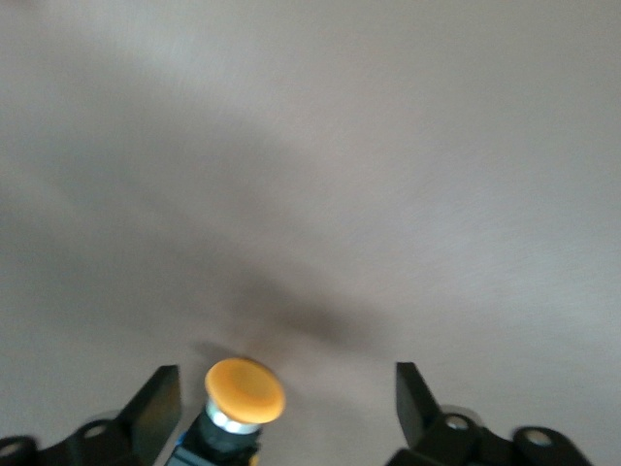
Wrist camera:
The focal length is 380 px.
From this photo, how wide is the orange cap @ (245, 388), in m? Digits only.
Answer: 0.037
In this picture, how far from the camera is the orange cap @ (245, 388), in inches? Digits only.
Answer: 7.0
